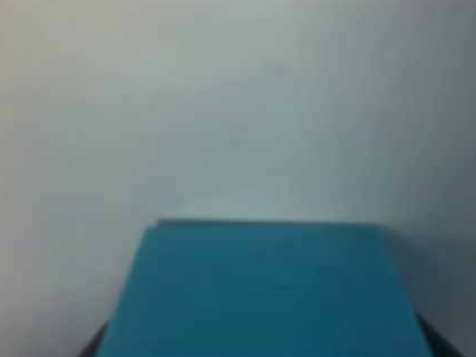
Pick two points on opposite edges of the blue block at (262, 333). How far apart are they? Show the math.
Real size ≈ 4.8 cm
Opposite edges: (105, 333), (423, 333)
Apparent size = 423 - 105 = 318 px
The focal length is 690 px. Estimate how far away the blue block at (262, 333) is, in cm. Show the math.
Distance from the camera = focal length · real size / apparent size = 690 · 4.8 / 318 = 10.4 cm
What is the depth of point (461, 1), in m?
0.12
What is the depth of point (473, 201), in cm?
12.7
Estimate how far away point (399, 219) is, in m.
0.13
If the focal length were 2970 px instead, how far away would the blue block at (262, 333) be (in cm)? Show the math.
Distance from the camera = focal length · real size / apparent size = 2970 · 4.8 / 318 = 44.8 cm
